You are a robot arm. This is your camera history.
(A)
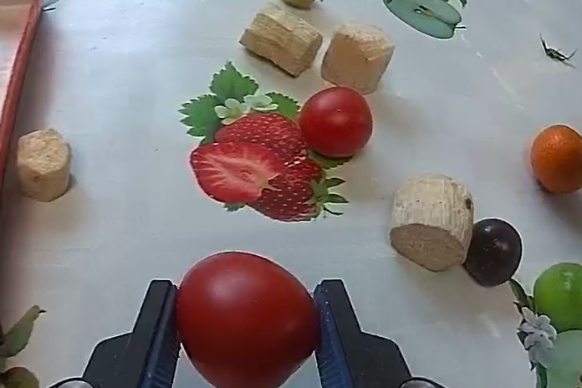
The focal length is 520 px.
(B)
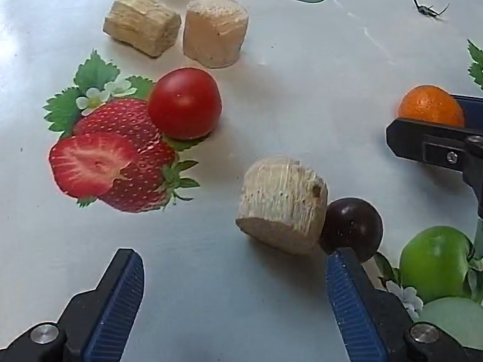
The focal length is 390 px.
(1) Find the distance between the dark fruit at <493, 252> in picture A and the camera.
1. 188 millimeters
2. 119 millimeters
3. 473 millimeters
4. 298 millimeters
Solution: 1. 188 millimeters
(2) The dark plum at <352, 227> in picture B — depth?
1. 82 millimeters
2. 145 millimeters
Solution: 2. 145 millimeters
